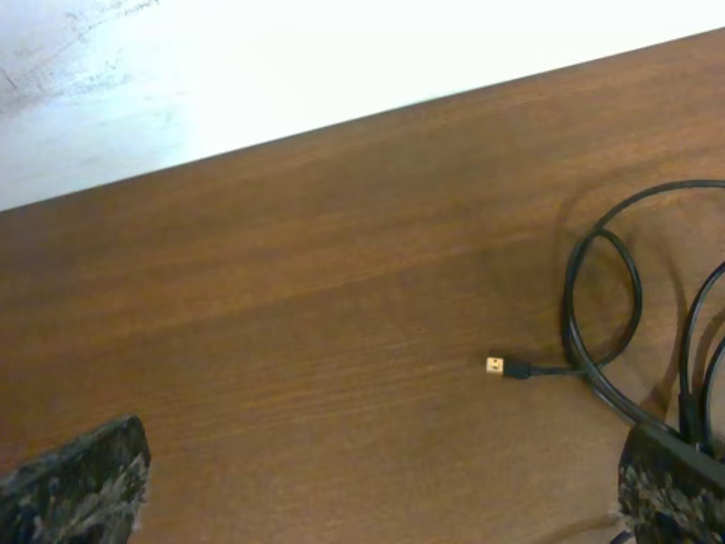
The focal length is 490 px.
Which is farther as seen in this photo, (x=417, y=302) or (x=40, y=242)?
(x=40, y=242)

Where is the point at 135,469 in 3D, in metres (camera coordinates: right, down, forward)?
(-0.042, 0.036, 0.093)

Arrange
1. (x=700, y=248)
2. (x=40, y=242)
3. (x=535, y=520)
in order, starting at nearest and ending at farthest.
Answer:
(x=535, y=520) < (x=700, y=248) < (x=40, y=242)

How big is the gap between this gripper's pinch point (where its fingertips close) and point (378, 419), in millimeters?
299

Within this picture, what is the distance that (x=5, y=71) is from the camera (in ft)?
1.101

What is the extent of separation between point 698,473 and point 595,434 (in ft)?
1.059

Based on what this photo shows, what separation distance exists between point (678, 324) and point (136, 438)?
1.305 feet

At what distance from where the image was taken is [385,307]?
40.5cm

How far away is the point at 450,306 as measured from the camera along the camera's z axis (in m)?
0.398

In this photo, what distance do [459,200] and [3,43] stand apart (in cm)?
33.2

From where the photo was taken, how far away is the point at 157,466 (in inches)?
15.75

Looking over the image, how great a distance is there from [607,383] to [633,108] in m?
0.244

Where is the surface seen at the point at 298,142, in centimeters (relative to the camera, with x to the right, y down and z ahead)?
(-5.9, -11.9, 45.8)

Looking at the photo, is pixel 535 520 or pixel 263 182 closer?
pixel 535 520

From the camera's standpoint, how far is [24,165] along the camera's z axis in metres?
0.430

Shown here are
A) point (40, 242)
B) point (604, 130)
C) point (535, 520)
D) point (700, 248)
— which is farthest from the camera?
point (40, 242)

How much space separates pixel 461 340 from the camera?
0.389 m

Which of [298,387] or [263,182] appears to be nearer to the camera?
[298,387]

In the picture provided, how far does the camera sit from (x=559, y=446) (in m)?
0.357

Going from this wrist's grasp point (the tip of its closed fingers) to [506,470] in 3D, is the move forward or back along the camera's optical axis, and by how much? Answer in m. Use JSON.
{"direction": "forward", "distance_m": 0.263}

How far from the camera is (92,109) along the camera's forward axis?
0.382 metres

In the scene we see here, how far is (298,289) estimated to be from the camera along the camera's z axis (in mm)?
421

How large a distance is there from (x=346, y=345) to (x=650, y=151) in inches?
12.09

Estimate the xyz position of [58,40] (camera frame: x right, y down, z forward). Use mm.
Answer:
(-192, -147, 320)

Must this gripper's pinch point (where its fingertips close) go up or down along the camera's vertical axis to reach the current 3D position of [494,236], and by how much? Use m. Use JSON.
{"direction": "up", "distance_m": 0.064}

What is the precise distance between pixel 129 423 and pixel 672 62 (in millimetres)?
511

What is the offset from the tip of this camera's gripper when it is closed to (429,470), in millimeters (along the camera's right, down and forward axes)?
(46, 116, 272)
